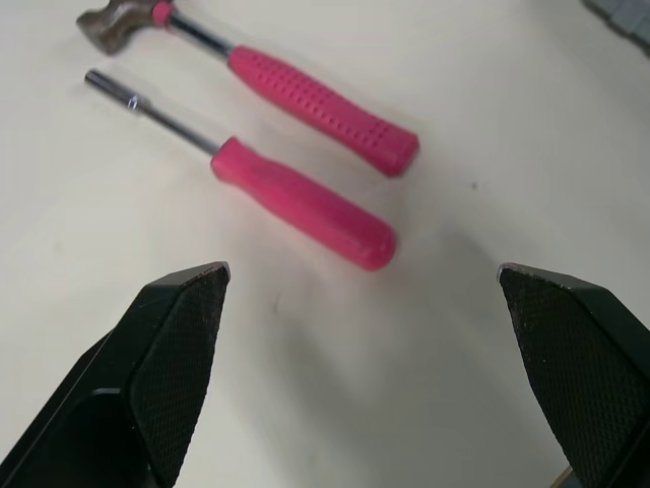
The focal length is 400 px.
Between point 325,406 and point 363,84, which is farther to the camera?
point 363,84

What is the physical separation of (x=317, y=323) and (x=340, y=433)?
41 mm

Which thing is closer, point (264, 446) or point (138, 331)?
point (138, 331)

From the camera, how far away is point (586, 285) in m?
0.08

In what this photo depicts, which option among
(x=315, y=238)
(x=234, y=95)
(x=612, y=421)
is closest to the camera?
(x=612, y=421)

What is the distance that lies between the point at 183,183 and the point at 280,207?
0.173 ft

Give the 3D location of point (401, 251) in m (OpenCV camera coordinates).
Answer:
(0.032, 0.004, 0.173)

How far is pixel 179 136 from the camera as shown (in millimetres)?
194

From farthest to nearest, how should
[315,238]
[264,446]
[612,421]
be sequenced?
[315,238] → [264,446] → [612,421]

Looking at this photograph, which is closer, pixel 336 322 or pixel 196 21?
pixel 336 322

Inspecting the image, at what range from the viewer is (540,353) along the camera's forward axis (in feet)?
0.27

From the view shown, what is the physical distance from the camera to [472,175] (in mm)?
186

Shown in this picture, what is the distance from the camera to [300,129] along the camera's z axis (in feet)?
0.65

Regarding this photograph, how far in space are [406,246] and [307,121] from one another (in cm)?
7.6

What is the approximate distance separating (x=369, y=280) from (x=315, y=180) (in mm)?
53

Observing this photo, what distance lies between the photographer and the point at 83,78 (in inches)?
8.20

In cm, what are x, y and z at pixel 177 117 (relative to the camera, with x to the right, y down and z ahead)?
(-7.5, -6.3, 19.9)

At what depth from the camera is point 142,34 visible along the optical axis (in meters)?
0.22

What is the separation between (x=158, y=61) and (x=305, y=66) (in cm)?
7.8

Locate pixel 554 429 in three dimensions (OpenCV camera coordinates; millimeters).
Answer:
(43, 36, 76)

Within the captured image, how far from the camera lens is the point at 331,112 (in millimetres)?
185

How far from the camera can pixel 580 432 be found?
68 millimetres
